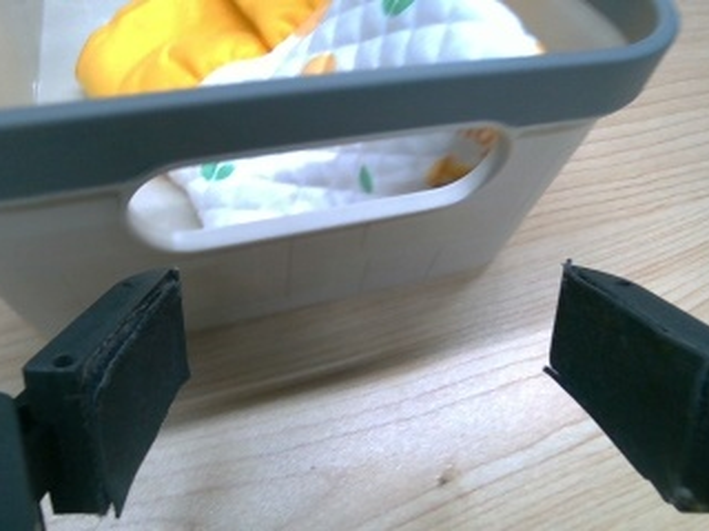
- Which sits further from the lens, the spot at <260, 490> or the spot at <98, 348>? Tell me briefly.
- My answer is the spot at <260, 490>.
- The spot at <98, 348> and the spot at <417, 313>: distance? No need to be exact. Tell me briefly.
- My estimate is 12 centimetres.
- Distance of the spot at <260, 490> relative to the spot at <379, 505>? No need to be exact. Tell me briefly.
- Estimated: 3 centimetres.
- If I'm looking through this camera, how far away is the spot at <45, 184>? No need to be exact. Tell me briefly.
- Roughly 8 centimetres from the viewpoint.
